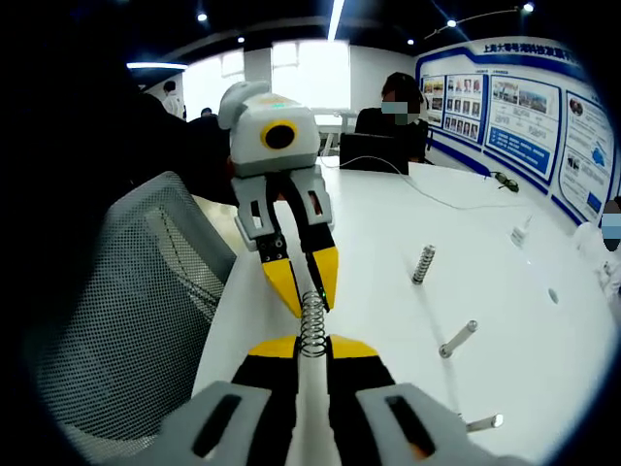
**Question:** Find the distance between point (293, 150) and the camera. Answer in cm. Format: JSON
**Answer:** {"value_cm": 15.5}

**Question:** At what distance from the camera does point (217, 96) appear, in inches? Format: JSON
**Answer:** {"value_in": 129.8}

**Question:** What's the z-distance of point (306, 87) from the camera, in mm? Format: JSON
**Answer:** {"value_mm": 3363}

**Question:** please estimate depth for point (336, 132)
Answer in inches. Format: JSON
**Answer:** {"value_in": 72.3}

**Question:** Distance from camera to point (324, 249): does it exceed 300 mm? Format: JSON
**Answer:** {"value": false}

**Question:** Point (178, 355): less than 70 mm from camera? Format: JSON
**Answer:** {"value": false}

